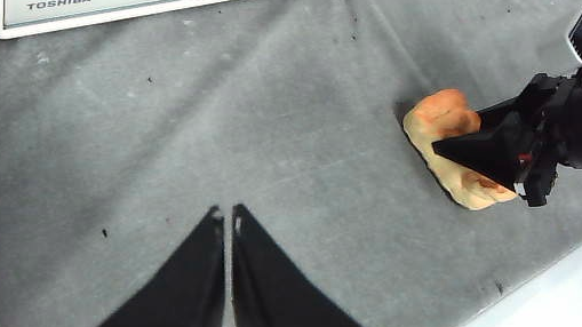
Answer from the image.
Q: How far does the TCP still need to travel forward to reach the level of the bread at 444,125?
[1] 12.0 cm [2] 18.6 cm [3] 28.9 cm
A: [3]
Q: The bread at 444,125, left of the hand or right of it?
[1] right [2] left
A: [1]
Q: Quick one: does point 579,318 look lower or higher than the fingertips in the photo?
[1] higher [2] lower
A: [2]
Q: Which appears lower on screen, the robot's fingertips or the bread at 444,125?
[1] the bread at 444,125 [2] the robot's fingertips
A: [2]
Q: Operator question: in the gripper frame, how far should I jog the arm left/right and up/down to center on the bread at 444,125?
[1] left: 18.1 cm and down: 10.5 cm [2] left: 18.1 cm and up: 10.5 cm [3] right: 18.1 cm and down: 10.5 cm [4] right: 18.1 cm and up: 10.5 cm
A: [3]
